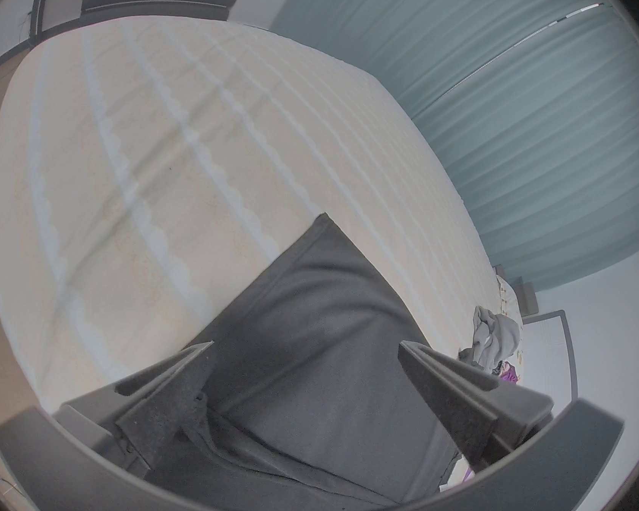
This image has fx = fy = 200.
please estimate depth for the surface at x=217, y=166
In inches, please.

Around 6.6 inches.

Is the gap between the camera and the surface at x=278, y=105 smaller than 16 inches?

Yes.

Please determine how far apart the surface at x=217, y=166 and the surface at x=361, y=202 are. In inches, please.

Around 8.0 inches.

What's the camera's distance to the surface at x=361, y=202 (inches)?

Around 11.4 inches.

